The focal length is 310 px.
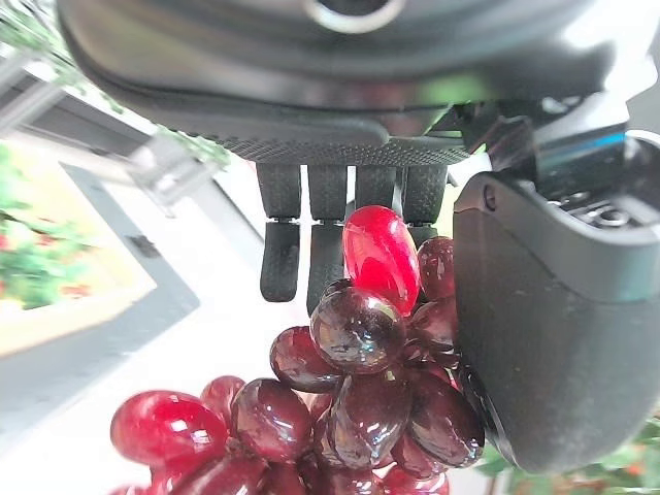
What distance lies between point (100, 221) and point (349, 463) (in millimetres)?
749

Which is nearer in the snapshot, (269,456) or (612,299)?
(612,299)

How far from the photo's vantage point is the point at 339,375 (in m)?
0.08

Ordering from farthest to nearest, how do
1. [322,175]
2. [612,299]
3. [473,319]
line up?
[322,175], [473,319], [612,299]

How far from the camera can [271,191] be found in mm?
137

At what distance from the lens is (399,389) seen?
0.239 ft

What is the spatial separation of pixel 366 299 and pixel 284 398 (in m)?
0.04

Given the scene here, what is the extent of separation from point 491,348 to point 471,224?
1.00 inches

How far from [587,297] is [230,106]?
0.185 feet

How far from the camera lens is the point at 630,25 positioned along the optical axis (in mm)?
35

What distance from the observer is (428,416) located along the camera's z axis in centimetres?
7.1

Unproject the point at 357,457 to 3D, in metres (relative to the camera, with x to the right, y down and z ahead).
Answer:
(0.003, 0.045, 0.070)

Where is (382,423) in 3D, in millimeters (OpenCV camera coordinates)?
(8, 37, 69)

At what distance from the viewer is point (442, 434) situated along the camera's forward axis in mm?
70

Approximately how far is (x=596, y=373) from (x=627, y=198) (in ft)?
0.08

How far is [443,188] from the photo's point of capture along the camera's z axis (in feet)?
0.41

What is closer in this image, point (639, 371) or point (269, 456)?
point (639, 371)

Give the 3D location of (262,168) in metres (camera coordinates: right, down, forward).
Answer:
(-0.034, -0.037, 0.128)

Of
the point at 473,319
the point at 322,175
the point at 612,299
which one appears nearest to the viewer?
the point at 612,299

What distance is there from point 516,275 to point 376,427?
1.74 inches

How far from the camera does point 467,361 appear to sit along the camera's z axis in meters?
0.07

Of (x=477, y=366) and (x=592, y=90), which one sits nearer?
(x=592, y=90)

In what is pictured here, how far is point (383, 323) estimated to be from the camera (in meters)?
0.07
